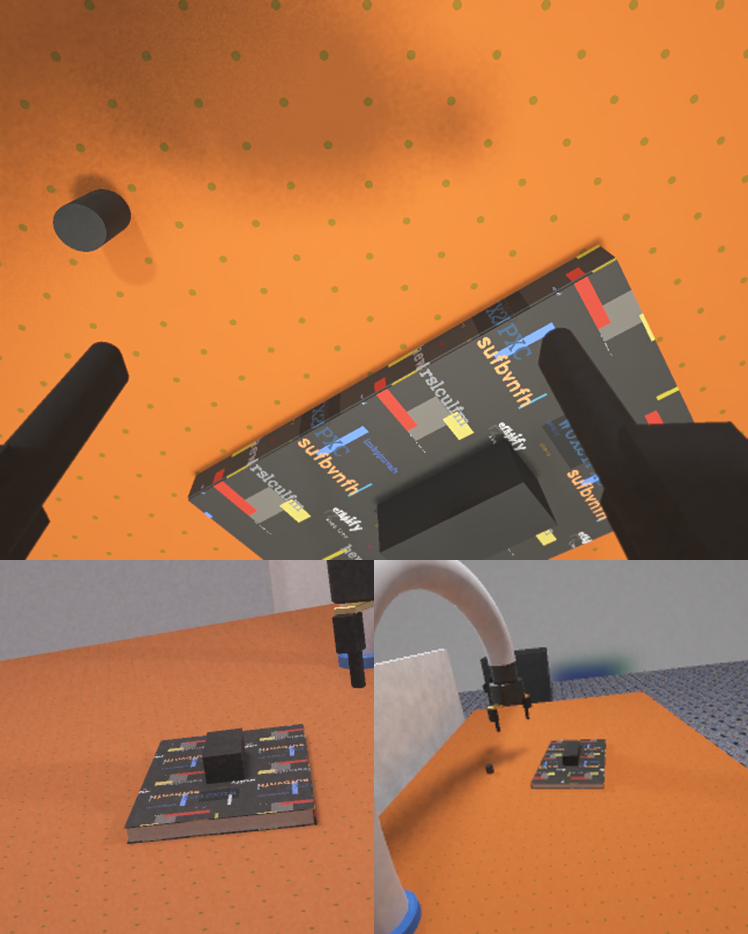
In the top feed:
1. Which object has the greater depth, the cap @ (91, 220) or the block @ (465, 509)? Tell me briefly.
the block
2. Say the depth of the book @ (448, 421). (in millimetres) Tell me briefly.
234 millimeters.
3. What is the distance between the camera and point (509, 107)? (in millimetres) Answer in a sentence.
It's roughly 186 millimeters from the lens.
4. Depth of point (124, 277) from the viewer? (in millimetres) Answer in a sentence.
The camera is 211 millimeters from point (124, 277).
